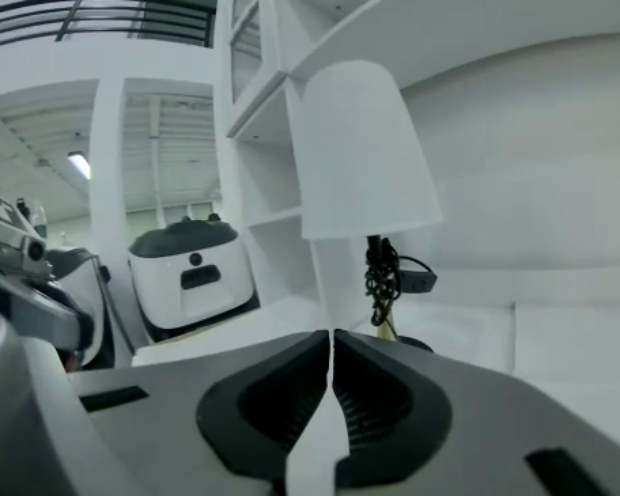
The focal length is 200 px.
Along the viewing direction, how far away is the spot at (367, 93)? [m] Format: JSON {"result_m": 0.151}
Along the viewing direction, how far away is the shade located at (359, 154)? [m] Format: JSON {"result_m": 0.159}
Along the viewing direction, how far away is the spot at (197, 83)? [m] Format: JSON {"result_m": 1.492}
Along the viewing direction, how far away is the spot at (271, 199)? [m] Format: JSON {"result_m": 0.594}
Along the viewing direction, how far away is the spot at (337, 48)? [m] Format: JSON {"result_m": 0.238}
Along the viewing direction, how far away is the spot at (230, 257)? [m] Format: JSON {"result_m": 0.927}
